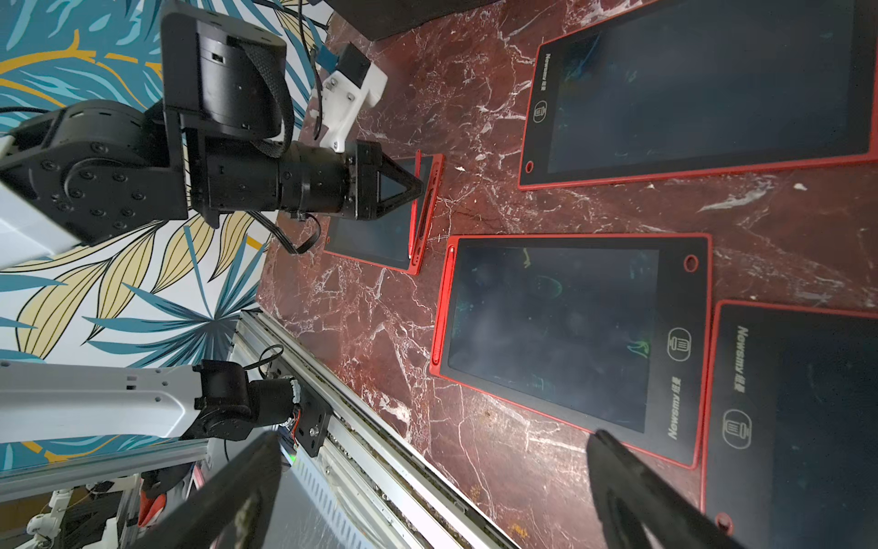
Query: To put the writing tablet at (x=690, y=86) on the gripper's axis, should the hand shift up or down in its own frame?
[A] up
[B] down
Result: A
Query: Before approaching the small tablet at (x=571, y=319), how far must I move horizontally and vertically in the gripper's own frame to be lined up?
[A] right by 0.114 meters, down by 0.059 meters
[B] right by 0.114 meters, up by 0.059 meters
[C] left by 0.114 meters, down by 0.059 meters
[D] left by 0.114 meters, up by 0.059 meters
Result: A
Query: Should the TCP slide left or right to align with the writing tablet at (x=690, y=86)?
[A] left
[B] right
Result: B
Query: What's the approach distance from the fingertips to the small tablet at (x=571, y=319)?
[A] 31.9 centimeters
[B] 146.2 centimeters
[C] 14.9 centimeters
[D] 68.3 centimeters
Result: C
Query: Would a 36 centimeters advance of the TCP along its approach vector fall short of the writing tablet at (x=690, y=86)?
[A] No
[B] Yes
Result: A
